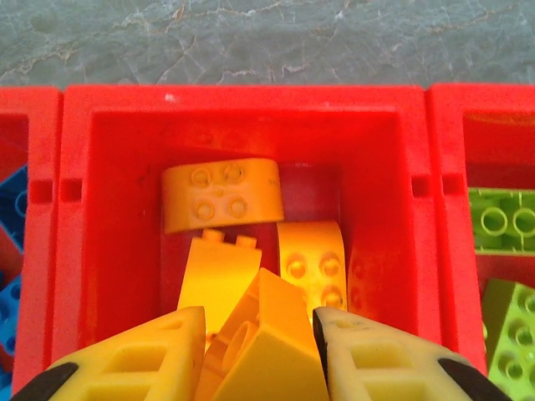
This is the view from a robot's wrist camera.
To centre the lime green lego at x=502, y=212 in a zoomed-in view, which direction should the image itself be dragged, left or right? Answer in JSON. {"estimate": "left"}
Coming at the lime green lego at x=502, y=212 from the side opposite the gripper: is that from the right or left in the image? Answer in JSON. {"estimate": "right"}
